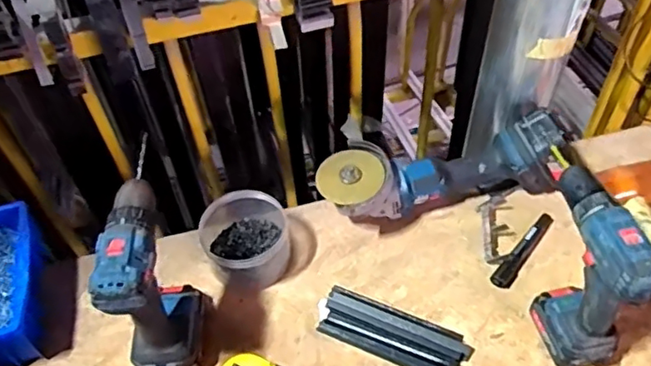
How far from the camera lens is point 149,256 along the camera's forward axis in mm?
587

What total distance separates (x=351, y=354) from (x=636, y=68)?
2.838 ft

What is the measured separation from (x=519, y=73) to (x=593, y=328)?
1.157 ft

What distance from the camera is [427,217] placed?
2.743 feet

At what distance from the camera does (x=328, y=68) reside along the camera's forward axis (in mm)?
1154

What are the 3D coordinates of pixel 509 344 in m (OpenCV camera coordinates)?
(0.225, 0.198, 0.712)

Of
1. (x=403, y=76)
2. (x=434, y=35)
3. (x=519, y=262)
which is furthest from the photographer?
(x=403, y=76)

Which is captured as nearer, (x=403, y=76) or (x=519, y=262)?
(x=519, y=262)

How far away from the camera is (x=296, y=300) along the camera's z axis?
77.0cm

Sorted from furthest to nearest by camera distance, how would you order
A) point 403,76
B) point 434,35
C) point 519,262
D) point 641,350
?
1. point 403,76
2. point 434,35
3. point 519,262
4. point 641,350

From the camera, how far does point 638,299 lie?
1.784 ft

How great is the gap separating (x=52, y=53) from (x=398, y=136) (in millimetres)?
1401

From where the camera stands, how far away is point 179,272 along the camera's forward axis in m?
0.795

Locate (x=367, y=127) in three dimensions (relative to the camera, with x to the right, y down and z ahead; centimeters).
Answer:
(7.7, -10.2, 107.4)

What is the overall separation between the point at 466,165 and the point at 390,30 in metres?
1.297

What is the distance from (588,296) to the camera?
0.625m

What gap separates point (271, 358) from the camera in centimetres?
71.9

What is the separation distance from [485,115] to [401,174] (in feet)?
0.639

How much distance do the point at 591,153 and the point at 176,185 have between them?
72.4 cm

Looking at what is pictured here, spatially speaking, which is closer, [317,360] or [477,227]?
[317,360]

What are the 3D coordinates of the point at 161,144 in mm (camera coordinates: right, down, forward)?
(-291, -69, 1038)

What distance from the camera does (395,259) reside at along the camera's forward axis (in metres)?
0.800
